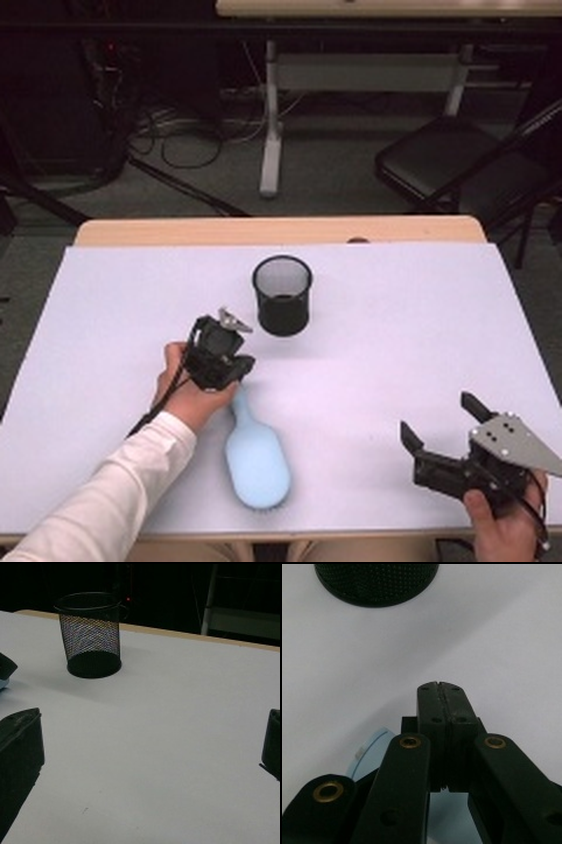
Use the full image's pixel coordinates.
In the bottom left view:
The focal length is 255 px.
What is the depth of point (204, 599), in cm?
176.8
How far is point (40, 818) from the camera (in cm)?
18.9
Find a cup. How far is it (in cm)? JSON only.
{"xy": [90, 634], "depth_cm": 32.3}
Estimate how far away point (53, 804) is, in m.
0.20
